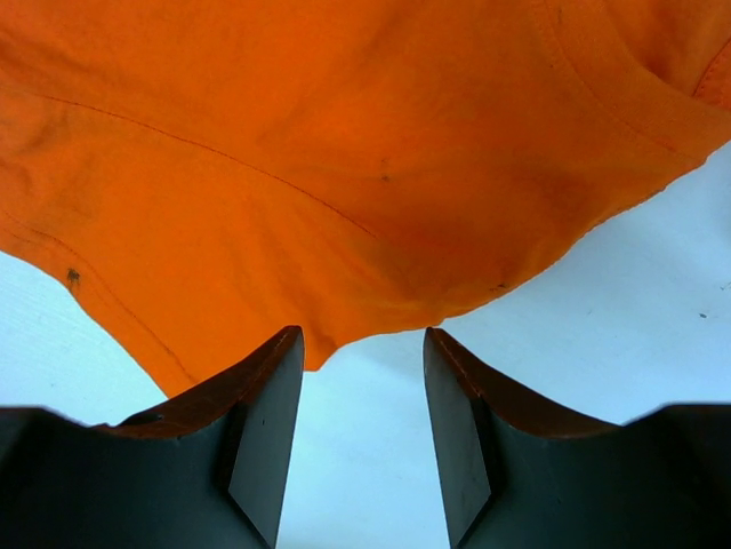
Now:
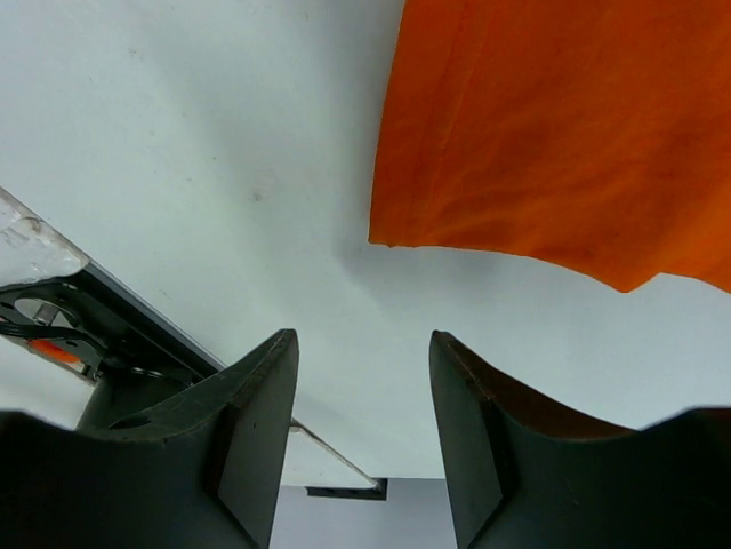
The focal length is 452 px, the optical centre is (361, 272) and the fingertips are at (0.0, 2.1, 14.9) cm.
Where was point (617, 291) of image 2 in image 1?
[310, 371]
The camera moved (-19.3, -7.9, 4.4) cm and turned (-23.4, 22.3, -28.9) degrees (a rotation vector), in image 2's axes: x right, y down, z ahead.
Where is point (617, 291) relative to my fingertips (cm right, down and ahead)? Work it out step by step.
Same point in image 1: (310, 371)
Lens distortion: small
Corrected for the turn = (310, 371) rotated by (23.4, -22.3, 28.9) degrees = (117, 97)
Shift in x = 117 - 617 = -500 px
Pixels from centre = 117 - 361 = -244 px
Depth = (focal length * move right - pixels from centre * move ahead) / shift = (452 * (-19.3) - (-244) * 4.4) / (-500) = (-8723.6 - (-1073.6)) / (-500) = -7650 / (-500) = 15.3 cm
Right of the camera = (x - centre x) * depth / focal length = (617 - 361) * 15.3 / 452 = 8.7 cm
Down from the camera = (y - centre y) * depth / focal length = (291 - 272) * 15.3 / 452 = 0.6 cm
Offset = (right, down, depth) - fingertips = (8.7, 0.6, 15.3) - (0.0, 2.1, 14.9) = (8.7, -1.5, 0.4) cm
If I closed now, would that point be between the fingertips? no
